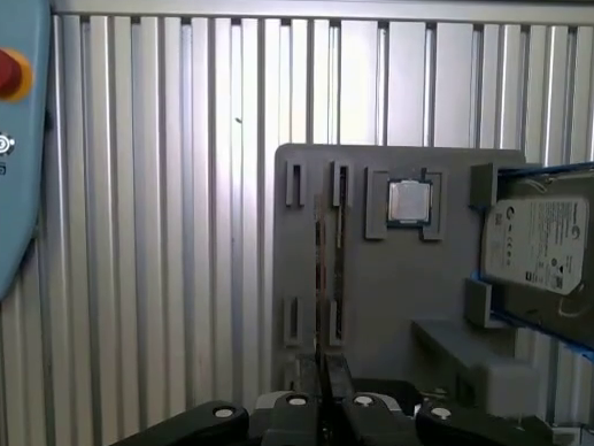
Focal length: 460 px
Looking at point <490, 231> and point <533, 259>, the camera sits closer to point <533, 259>.
The z-distance from the camera to point <470, 72> is 38.0 centimeters.
Of the holder plate at <401, 299> and the silver hard drive at <555, 253>, the one sitting further away is the holder plate.
